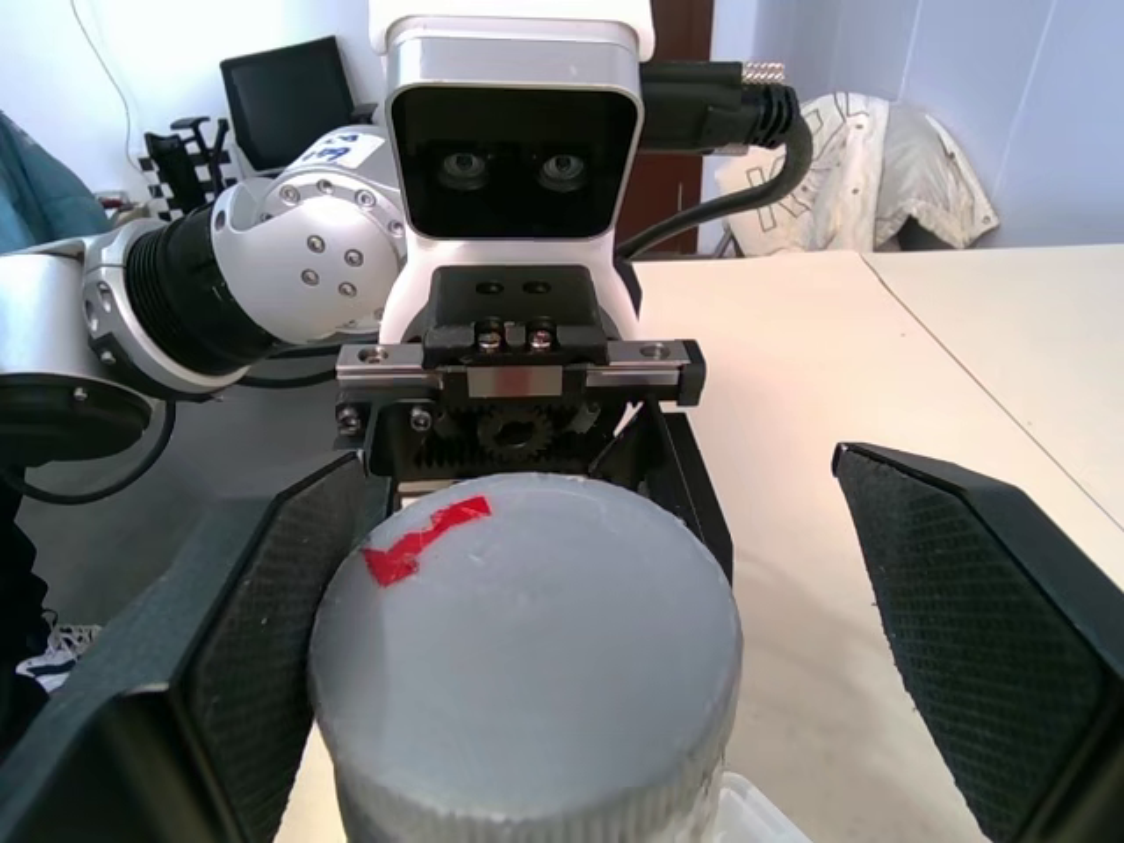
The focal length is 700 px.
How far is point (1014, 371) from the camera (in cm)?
44.7
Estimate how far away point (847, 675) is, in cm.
26.6
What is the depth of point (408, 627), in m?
0.07
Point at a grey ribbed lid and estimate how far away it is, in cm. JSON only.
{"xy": [522, 677], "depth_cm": 7.0}
